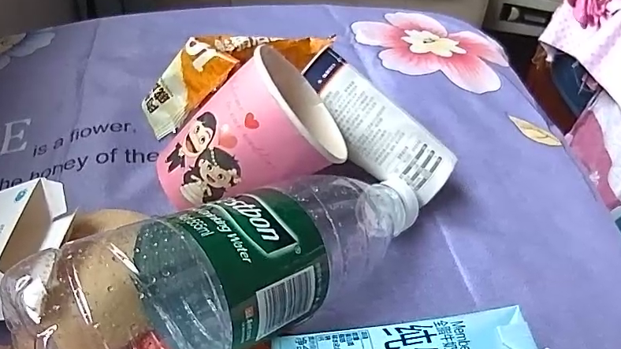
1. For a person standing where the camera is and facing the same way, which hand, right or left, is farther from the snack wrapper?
Right.
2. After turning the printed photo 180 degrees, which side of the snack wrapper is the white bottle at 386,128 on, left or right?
Left.
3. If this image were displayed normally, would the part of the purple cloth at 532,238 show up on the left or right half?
Right.
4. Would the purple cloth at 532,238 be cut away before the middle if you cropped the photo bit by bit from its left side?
No.
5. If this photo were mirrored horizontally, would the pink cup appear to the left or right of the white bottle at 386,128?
Right.
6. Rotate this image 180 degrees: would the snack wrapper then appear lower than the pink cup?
Yes.
